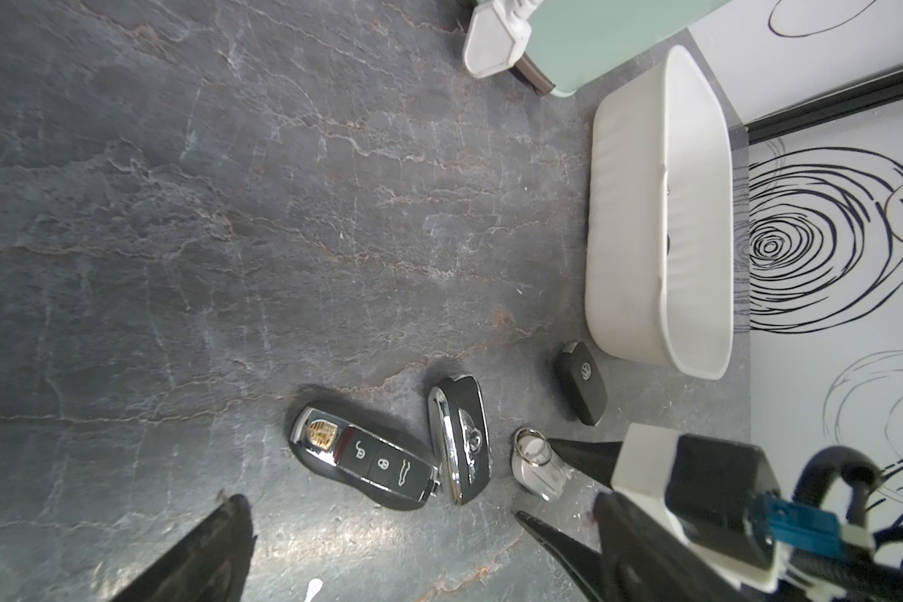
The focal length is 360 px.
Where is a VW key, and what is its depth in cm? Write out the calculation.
Position in the image: (582, 383)
Opposite edges: (564, 345), (598, 422)
Size in the image = √((598 − 564)² + (422 − 345)²) = 84 px
Real size ≈ 6.4 cm
Depth = focal length × real size / size in the image = 360 × 6.4 / 84 = 27.4 cm
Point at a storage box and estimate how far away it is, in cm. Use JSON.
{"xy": [621, 228], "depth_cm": 27.9}
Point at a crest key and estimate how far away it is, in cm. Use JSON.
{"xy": [362, 462], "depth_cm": 16.0}
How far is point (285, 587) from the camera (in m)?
0.156
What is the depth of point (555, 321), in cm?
28.2
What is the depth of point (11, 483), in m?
0.110
